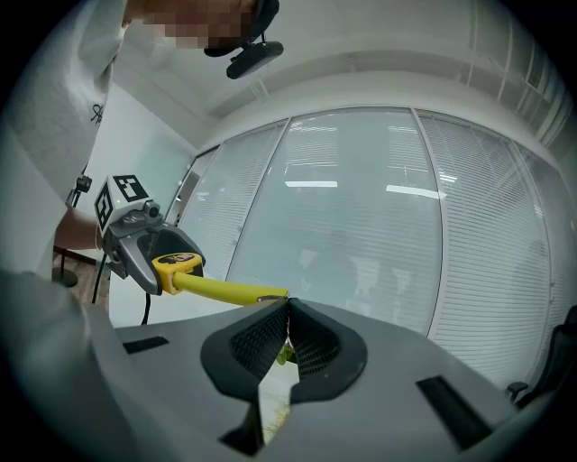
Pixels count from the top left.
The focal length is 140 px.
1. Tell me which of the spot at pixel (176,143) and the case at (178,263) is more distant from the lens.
the spot at pixel (176,143)
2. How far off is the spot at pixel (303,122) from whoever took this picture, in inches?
39.9 inches
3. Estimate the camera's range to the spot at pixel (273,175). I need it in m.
0.913 metres
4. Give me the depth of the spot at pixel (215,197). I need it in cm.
114.7 centimetres
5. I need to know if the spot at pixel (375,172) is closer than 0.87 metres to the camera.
yep
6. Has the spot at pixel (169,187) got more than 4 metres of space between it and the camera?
nope
